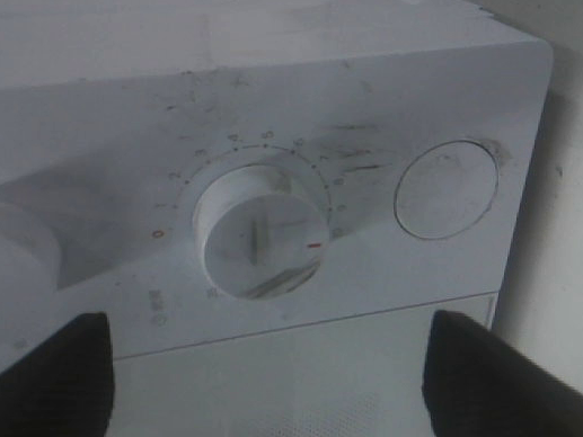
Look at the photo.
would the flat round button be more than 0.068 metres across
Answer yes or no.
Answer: No.
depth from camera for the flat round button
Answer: 0.180 metres.
